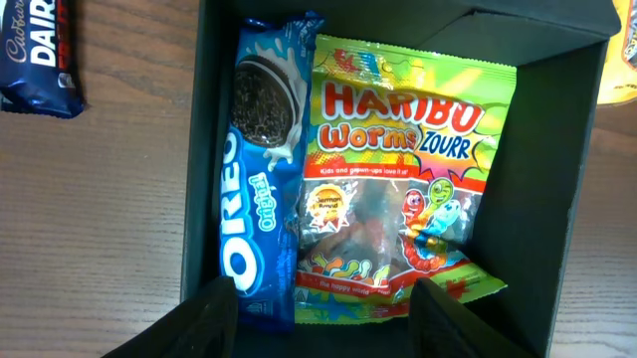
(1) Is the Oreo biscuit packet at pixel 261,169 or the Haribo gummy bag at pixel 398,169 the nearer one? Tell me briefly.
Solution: Should be the Oreo biscuit packet.
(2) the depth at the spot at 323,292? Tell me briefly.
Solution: About 20.4 centimeters from the camera.
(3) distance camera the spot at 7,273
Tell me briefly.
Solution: Depth: 19.4 centimeters.
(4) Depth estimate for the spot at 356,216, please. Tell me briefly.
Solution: I'd say 21.0 centimeters.
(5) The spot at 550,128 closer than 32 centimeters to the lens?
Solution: yes
